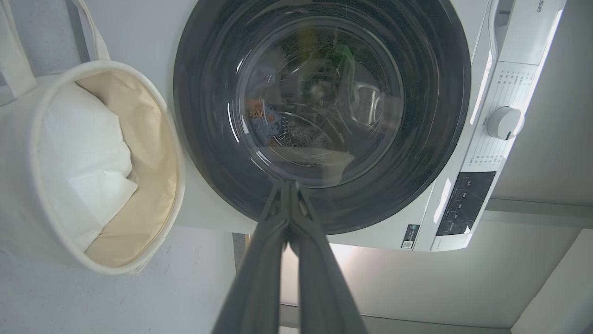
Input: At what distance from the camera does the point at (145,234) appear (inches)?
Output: 15.6 inches
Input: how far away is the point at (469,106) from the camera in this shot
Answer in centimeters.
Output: 36.9 centimeters
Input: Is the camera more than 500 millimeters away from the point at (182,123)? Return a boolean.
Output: false
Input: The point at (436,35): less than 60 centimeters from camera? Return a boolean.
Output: true
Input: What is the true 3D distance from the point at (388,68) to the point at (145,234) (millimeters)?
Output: 510 millimeters
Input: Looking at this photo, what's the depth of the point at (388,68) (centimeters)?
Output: 37.3 centimeters
